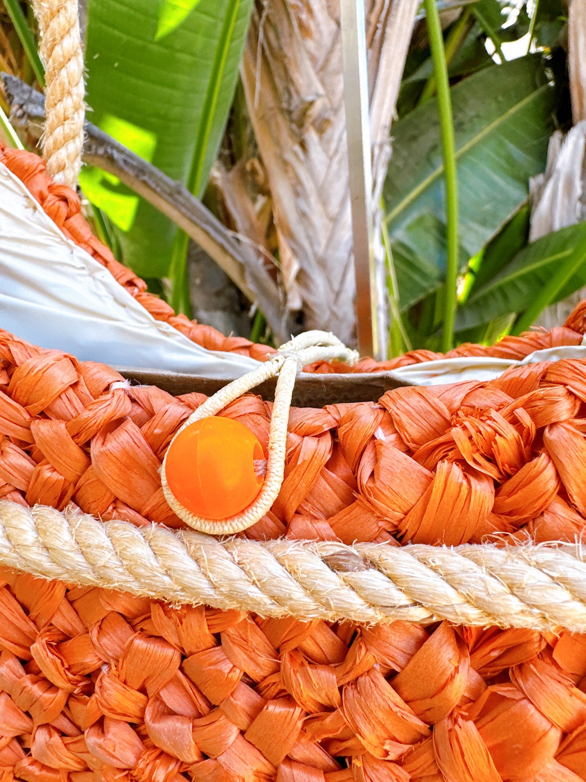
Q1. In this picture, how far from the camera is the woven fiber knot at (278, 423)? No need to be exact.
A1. About 15 centimeters.

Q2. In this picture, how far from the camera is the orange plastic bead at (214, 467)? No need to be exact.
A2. About 14 centimeters.

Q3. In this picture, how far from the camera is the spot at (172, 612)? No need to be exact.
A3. About 15 centimeters.

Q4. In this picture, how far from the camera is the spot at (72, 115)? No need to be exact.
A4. About 20 centimeters.

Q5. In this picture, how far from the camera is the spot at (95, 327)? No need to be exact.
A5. About 20 centimeters.

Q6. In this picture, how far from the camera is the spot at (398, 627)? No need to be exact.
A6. About 15 centimeters.

